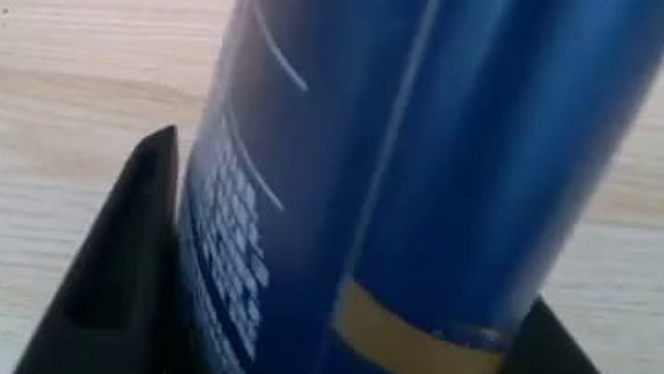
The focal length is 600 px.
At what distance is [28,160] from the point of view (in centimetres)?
21.5

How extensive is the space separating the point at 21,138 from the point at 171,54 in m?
0.08

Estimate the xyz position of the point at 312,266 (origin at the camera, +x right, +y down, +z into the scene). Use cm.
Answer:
(-0.2, 0.8, 6.3)

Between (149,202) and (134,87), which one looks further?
(134,87)

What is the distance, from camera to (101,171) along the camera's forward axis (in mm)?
215

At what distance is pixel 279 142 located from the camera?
0.200ft

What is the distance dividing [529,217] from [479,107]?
13mm

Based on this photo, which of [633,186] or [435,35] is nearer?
[435,35]

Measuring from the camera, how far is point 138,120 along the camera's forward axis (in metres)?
0.24

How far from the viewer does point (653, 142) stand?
10.32 inches

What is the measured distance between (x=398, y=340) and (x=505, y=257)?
14 millimetres

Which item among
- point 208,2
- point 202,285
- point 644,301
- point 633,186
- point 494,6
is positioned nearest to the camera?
point 494,6

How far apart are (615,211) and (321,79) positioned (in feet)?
0.66

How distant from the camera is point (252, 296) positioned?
0.225 feet

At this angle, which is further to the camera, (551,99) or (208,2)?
(208,2)

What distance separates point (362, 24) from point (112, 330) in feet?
0.15

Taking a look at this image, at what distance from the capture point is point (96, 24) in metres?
0.29

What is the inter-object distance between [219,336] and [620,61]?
5.2 cm

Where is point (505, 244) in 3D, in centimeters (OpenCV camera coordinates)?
(1.6, 0.6, 6.1)

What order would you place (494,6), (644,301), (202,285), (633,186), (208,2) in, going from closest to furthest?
(494,6), (202,285), (644,301), (633,186), (208,2)

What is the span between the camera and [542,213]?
6.0 cm

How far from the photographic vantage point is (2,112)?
0.23m

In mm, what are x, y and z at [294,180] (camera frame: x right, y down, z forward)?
(-4, -1, 61)
